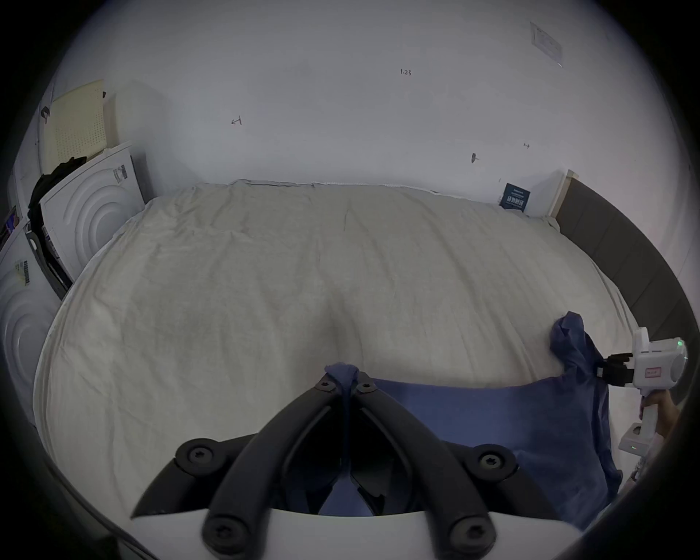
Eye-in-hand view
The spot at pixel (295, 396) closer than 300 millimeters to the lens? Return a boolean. True
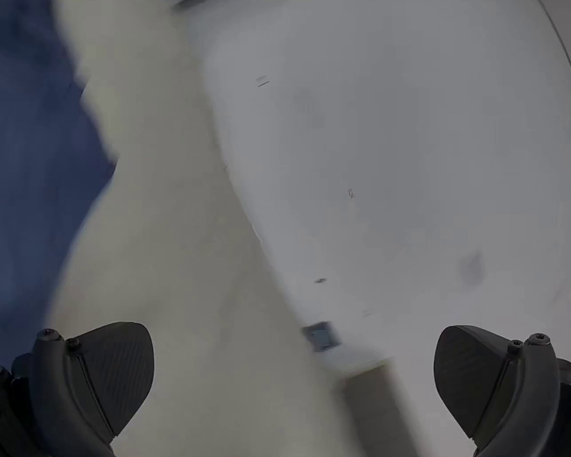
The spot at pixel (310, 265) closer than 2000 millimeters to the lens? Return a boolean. True
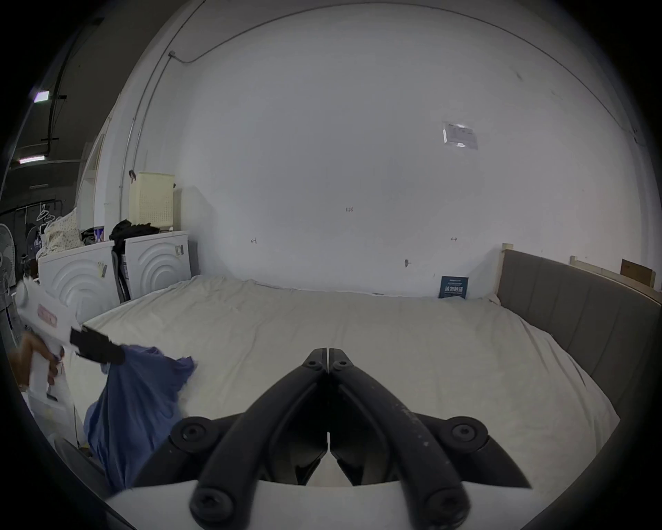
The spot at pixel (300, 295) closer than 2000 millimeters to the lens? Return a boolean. True
